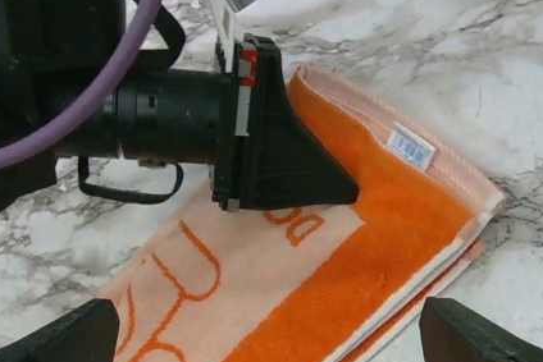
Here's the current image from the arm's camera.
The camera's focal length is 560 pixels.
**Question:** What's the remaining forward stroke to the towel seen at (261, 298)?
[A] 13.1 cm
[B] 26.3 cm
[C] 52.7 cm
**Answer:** A

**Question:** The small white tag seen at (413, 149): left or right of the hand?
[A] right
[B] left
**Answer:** A

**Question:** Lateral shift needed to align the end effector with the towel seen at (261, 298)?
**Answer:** 1.4 cm to the left

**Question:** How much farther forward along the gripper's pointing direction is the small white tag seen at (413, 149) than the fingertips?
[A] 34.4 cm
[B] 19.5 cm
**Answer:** B

